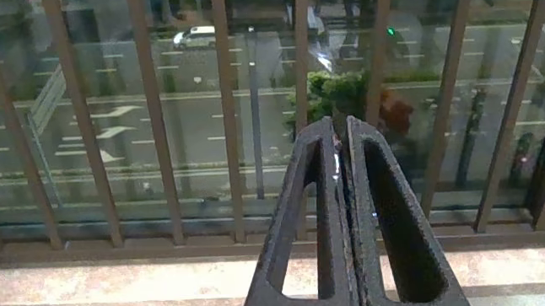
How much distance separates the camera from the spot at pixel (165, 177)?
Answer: 108.3 centimetres.
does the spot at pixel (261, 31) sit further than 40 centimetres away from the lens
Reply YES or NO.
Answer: YES.
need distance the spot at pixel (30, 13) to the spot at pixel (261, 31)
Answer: approx 37.4 centimetres
